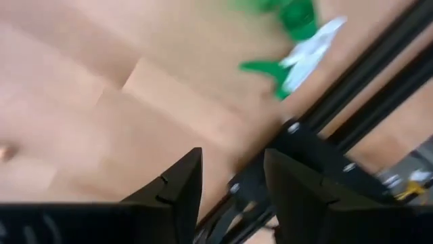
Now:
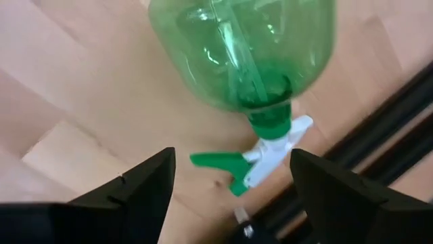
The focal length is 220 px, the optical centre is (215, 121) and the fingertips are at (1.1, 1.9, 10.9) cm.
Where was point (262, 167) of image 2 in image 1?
[299, 71]
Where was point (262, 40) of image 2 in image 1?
out of view
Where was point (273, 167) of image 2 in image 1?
[309, 71]
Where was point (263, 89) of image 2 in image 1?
out of view
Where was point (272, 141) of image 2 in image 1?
[304, 42]
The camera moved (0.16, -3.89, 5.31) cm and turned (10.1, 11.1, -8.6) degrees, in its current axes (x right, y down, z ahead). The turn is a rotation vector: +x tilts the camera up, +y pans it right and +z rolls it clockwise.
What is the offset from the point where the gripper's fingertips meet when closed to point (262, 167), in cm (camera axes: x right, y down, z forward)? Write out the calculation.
Same point in image 1: (299, 71)
Lens distortion: small
Corrected for the turn = (299, 71) rotated by (-10.1, -11.1, 8.6) degrees = (255, 121)
Shift in y = 121 − 167 = -46 px
Pixels from centre = 121 − 121 = 0 px
Depth = (focal length × move down − pixels from centre × move ahead) / shift = (220 × (-3.89) − 0 × 5.31) / (-46) = (-855.8 − 0) / (-46) = -855.8 / (-46) = 18.6 cm
Right of the camera = (x − centre x) × depth / focal length = (262 − 215) × 18.6 / 220 = 4.0 cm
Down from the camera = (y − centre y) × depth / focal length = (167 − 121) × 18.6 / 220 = 3.9 cm
From the fingertips = (right, down, depth) − fingertips = (4.0, 3.9, 18.6) − (1.1, 1.9, 10.9) = (2.9, 2.0, 7.7) cm
Is that point where the fingertips would close? no
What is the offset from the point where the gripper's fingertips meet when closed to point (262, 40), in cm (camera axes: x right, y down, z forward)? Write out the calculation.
Same point in image 1: out of view, so can't triangulate
Estimated depth ≈ 15.0 cm
Right of the camera = (x − centre x) × depth / focal length = (262 − 215) × 15.0 / 220 = 3.2 cm
Down from the camera = (y − centre y) × depth / focal length = (40 − 121) × 15.0 / 220 = -5.5 cm
From the fingertips = (right, down, depth) − fingertips = (3.2, -5.5, 15.0) − (1.1, 1.9, 10.9) = (2.1, -7.4, 4.1) cm
Is that point where the fingertips would close? no
